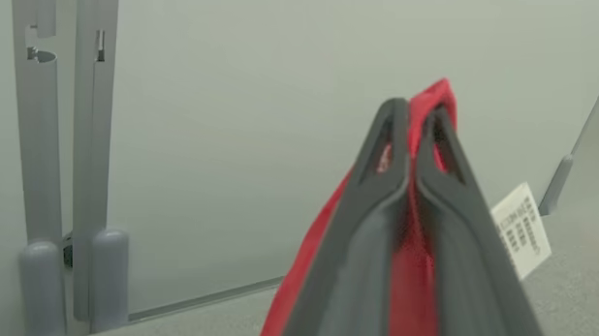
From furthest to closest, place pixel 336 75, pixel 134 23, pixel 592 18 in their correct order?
pixel 592 18
pixel 336 75
pixel 134 23

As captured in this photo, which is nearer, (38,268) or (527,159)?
(38,268)

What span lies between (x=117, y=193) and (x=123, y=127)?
3.78 inches

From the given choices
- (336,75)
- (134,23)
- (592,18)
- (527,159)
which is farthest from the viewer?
(527,159)

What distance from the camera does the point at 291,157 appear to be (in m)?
0.702

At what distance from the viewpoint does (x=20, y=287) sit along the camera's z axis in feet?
2.145

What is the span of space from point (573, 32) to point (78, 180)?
0.804m

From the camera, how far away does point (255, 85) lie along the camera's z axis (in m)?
0.607

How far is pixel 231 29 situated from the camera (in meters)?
0.547

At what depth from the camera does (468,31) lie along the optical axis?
0.674 metres

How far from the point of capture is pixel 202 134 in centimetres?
62.5

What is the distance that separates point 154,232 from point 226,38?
11.49 inches

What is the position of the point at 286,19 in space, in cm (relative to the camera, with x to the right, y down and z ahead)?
(-1.7, -18.0, 56.2)

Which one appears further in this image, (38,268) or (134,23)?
(38,268)

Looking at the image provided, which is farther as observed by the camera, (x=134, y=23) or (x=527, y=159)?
(x=527, y=159)

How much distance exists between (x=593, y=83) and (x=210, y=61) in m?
0.788

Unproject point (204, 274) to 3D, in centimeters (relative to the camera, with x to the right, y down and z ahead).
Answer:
(-13.5, 15.3, 77.5)

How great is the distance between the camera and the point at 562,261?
0.534 m

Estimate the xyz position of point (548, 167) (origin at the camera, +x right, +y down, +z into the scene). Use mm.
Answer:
(562, 3, 1008)

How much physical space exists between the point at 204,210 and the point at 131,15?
29.6 cm

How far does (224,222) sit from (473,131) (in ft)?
1.474

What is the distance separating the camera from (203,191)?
0.681 meters

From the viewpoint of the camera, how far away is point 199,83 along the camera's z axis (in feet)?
1.901
